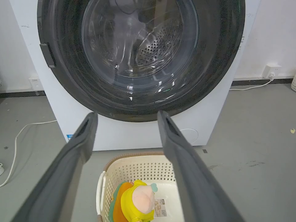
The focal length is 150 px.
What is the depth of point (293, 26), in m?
0.85
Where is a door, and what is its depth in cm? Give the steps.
Position in the image: (212, 71)
Edge pixels: (47, 61), (232, 61)
Size in the image = 232 - 47 = 185 px
Actual size ≈ 47.8 cm
Distance = focal length · actual size / size in the image = 150 · 47.8 / 185 = 38.8 cm
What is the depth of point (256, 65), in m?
1.01
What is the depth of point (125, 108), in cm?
47.8
